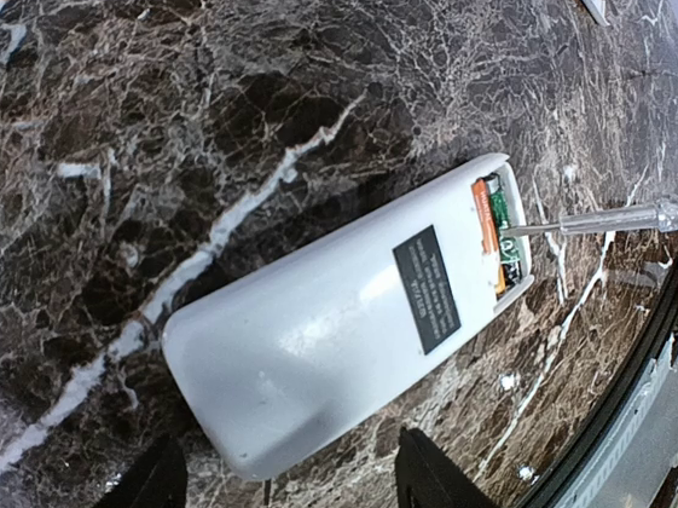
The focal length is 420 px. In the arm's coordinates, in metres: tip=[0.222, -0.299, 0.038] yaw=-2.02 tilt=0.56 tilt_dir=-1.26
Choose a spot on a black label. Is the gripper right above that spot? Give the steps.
Black label: pixel (417, 255)
Spot straight below the gripper: (279, 438)
Gap right in the picture ≈ 0.043 m
Gap up in the picture ≈ 0.045 m
Picture right, in the arm's axes = (cos(yaw), sin(yaw)) = (cos(-2.02), sin(-2.02)) = (-0.434, -0.901)
Picture up, in the arm's axes = (-sin(yaw), cos(yaw)) = (0.901, -0.434)
Move = gap right * picture right + gap up * picture up = 0.043 * (-0.434, -0.901) + 0.045 * (0.901, -0.434) = (0.022, -0.058) m
Goal = tip + move = (0.222, -0.299) + (0.022, -0.058) = (0.244, -0.357) m
Length of the move = sqrt(0.022^2 + (-0.058)^2) = 0.062 m
Lined up (within 0.02 m)? 0.062 >= 0.02, so no
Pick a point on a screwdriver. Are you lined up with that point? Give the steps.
Screwdriver: pixel (643, 218)
Spot straight below the gripper: (279, 438)
Gap right in the picture ≈ 0.105 m
Gap up in the picture ≈ 0.055 m
Picture right, in the arm's axes = (cos(yaw), sin(yaw)) = (cos(-2.02), sin(-2.02)) = (-0.434, -0.901)
Picture up, in the arm's axes = (-sin(yaw), cos(yaw)) = (0.901, -0.434)
Move = gap right * picture right + gap up * picture up = 0.105 * (-0.434, -0.901) + 0.055 * (0.901, -0.434) = (0.004, -0.118) m
Goal = tip + move = (0.222, -0.299) + (0.004, -0.118) = (0.226, -0.417) m
Length of the move = sqrt(0.004^2 + (-0.118)^2) = 0.118 m
Lined up (within 0.02 m)? 0.118 >= 0.02, so no
